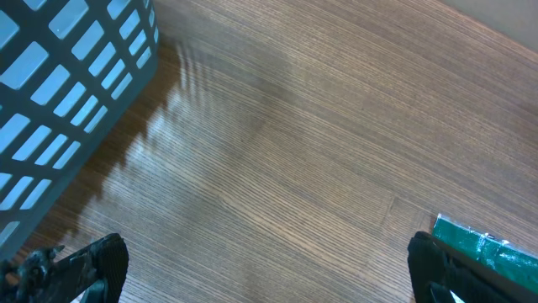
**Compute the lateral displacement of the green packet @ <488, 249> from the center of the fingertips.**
Just about 236 mm to the right.

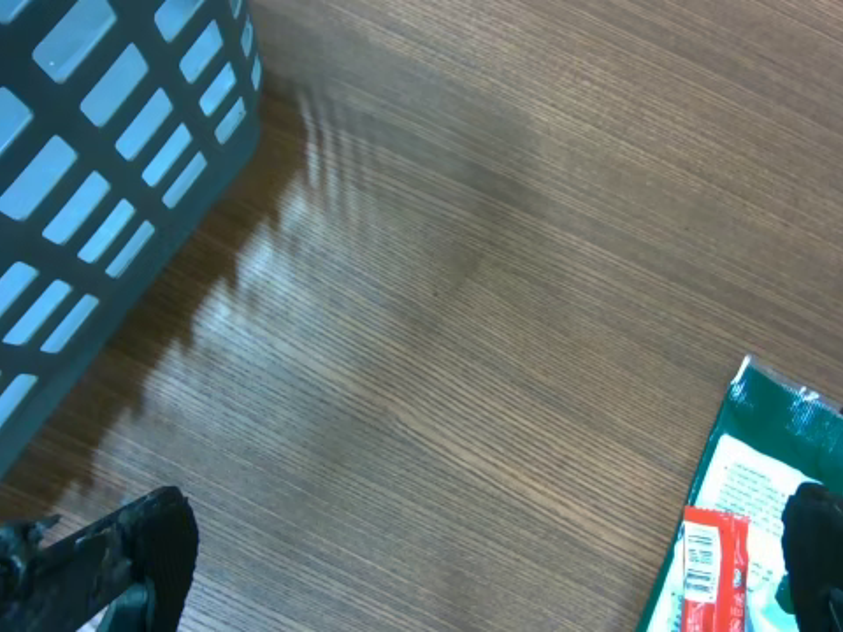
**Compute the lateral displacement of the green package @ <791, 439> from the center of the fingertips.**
Just about 154 mm to the right.

